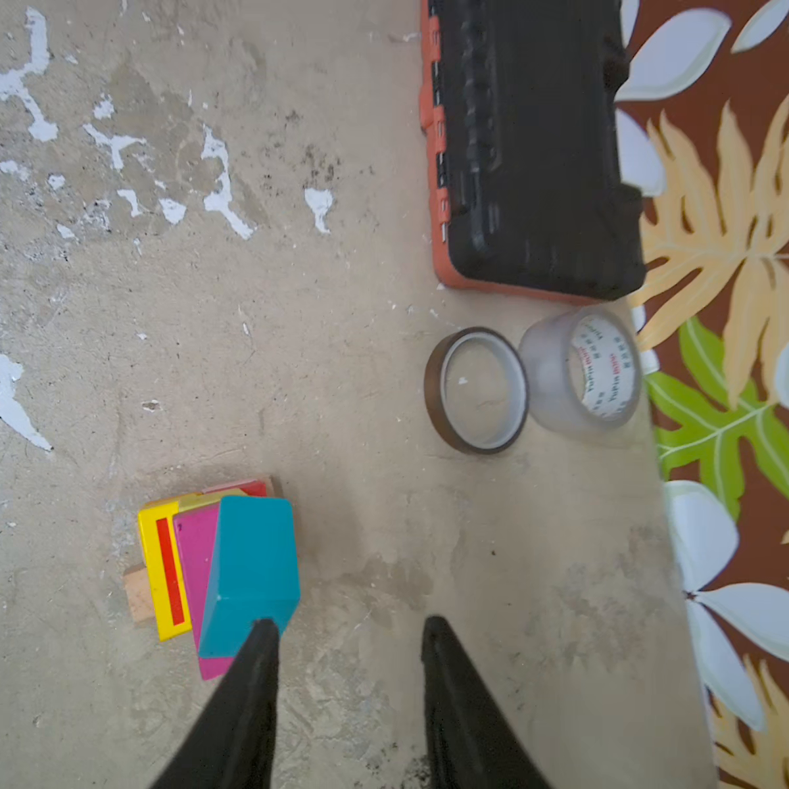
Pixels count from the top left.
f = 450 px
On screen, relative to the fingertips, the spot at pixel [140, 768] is lower.
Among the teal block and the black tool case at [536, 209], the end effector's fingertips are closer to the teal block.
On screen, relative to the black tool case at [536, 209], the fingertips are lower.
